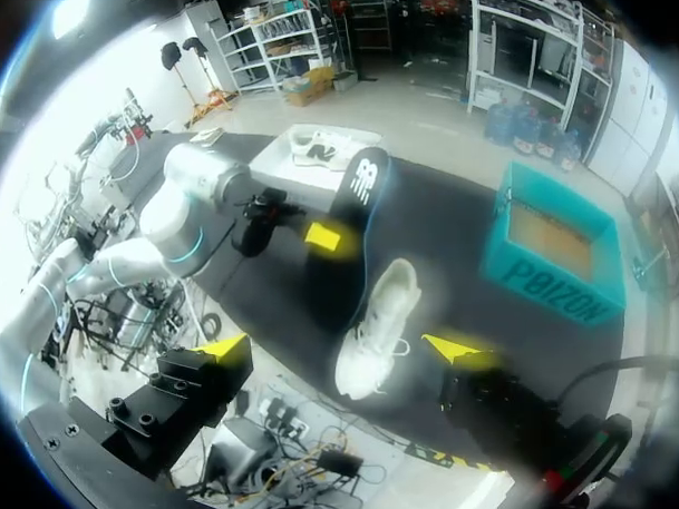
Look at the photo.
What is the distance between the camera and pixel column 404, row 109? 229.3 cm.
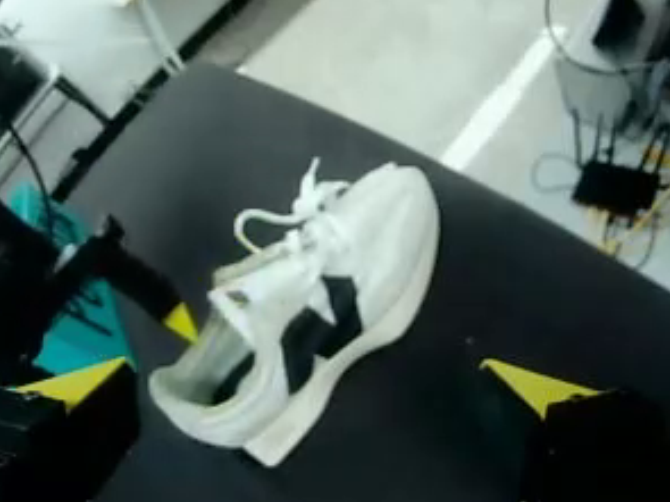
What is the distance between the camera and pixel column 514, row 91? 143.9 cm.
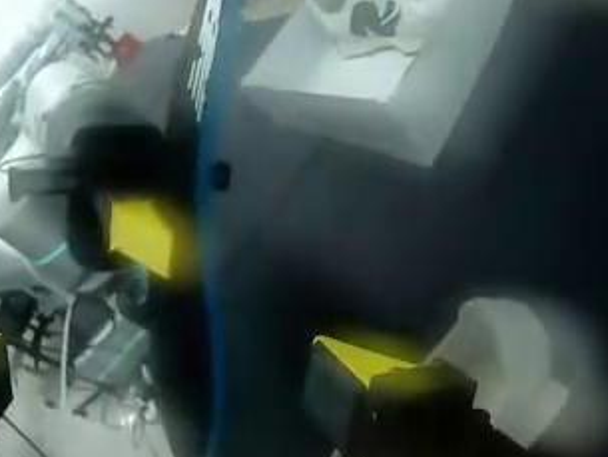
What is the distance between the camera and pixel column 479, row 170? 40.1 cm.
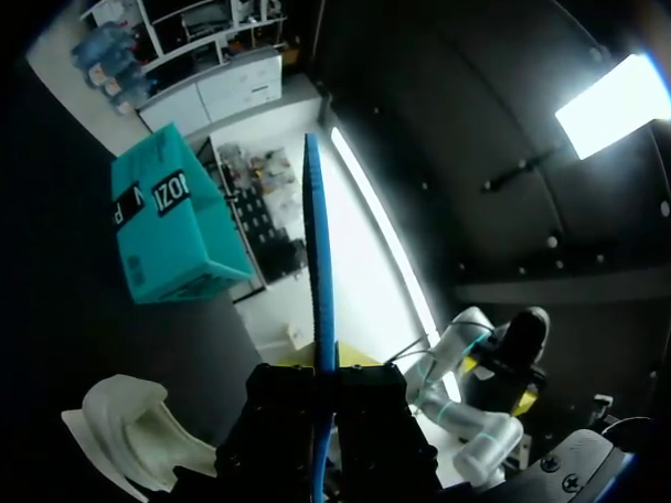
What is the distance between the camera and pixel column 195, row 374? 34.0 cm.
